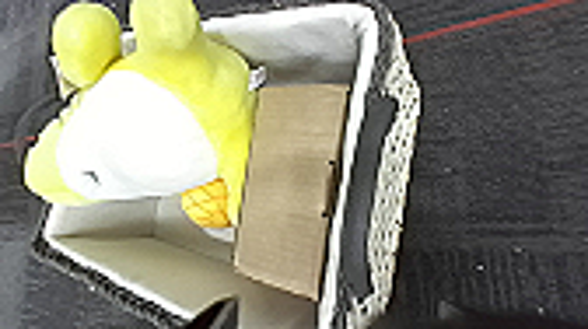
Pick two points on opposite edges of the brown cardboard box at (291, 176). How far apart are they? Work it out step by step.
True span: about 16.1 cm
Endpoints: (275, 286), (306, 85)
Apparent span = sqrt((306 - 275)^2 + (286 - 85)^2) = 203 px
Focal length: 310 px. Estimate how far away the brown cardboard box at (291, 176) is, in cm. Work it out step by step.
Distance from the camera = focal length * true span / apparent span = 310 * 16.1 / 203 = 24.6 cm
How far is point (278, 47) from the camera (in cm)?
28.9
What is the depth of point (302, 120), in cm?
24.5
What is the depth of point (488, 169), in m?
0.316
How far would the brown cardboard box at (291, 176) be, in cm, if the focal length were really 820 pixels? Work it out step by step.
Distance from the camera = focal length * true span / apparent span = 820 * 16.1 / 203 = 65.0 cm
